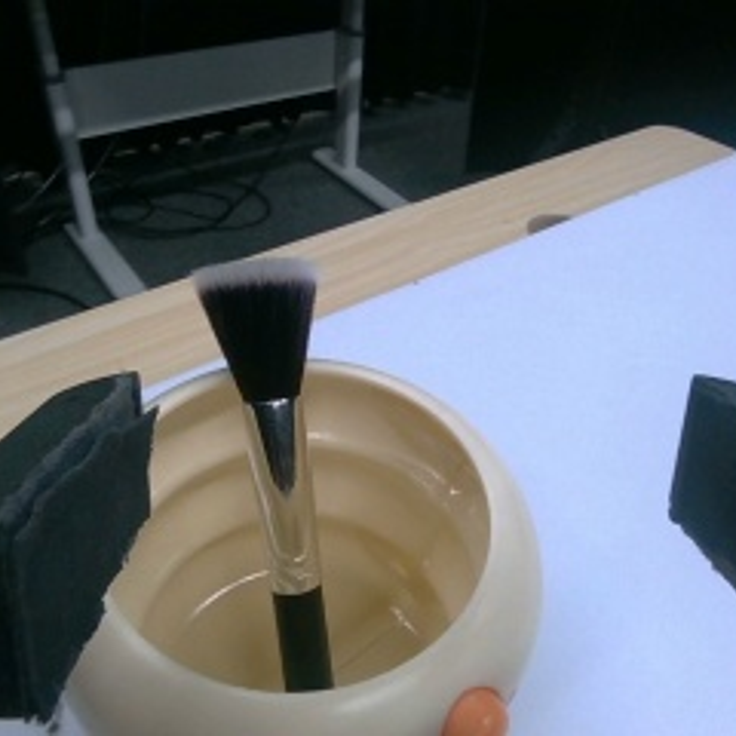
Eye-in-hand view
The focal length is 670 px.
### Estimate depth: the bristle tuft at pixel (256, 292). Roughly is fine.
around 0.15 metres

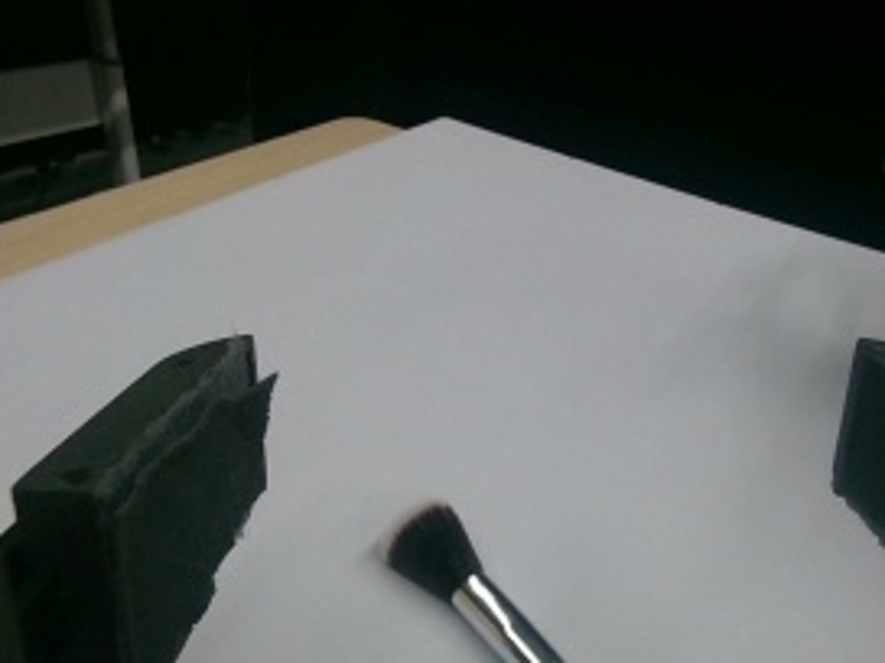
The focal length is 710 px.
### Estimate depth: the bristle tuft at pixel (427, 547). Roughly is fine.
around 0.23 metres

